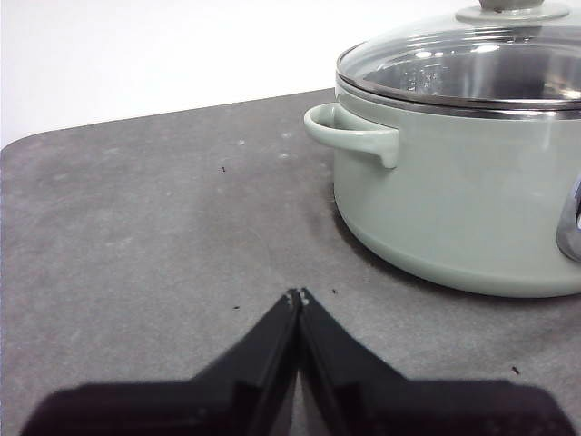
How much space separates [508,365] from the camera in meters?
0.240

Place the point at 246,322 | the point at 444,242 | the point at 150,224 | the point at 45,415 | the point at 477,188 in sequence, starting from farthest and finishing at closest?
the point at 150,224 → the point at 246,322 → the point at 444,242 → the point at 477,188 → the point at 45,415

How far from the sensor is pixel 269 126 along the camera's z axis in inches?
24.57

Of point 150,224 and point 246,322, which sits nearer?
point 246,322

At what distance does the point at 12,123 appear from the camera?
709 millimetres

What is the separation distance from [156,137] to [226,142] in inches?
4.99

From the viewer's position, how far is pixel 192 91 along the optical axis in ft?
2.453

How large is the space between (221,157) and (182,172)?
0.056m

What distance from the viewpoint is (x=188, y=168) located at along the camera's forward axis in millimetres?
527

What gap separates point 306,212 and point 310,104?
34.7cm

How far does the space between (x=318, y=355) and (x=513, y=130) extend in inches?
6.80

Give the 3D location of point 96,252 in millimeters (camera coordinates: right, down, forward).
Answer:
(-186, 31, 384)

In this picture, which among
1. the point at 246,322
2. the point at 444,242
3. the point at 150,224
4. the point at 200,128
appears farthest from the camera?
the point at 200,128

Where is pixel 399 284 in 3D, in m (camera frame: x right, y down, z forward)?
(0.076, 0.049, 0.307)

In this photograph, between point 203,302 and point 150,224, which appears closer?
point 203,302

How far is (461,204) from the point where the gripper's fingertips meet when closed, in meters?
0.144

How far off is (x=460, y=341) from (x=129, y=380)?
20.8cm

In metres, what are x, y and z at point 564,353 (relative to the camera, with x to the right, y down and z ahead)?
(0.157, 0.079, 0.242)

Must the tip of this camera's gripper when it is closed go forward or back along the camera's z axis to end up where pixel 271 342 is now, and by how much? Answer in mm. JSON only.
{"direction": "back", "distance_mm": 39}

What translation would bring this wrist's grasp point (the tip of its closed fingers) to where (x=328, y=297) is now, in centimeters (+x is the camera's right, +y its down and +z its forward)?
(2.3, 3.1, 17.1)

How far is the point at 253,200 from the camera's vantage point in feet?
1.441

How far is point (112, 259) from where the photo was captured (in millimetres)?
372

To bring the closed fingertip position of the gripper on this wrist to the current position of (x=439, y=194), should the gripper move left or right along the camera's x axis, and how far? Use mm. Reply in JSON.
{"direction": "right", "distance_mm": 83}

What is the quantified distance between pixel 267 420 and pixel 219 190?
15.78 inches

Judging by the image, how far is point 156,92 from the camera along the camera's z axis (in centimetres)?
73.6

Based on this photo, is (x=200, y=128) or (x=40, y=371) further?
(x=200, y=128)

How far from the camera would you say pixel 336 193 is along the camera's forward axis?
349 mm
